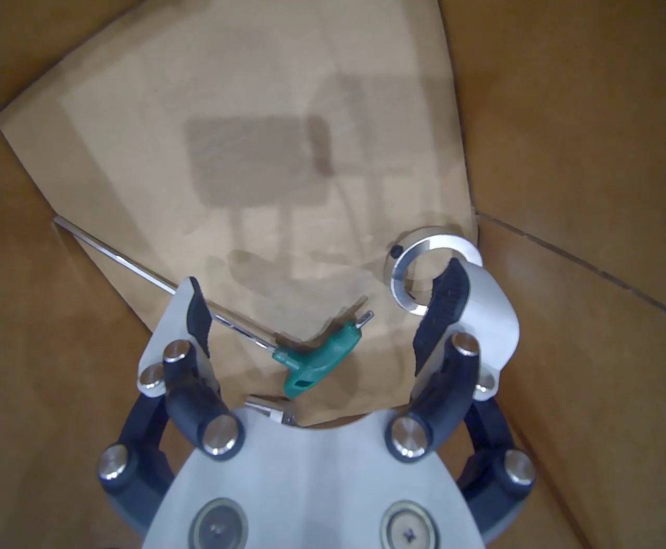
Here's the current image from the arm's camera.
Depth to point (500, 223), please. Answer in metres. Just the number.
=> 0.112
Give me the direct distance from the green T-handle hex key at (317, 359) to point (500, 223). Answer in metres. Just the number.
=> 0.131
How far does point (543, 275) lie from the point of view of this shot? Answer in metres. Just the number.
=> 0.094
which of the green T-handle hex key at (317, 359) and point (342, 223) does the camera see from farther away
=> green T-handle hex key at (317, 359)
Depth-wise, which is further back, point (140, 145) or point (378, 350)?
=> point (378, 350)
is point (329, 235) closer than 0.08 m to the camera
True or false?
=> false
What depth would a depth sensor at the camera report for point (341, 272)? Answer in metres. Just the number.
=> 0.151
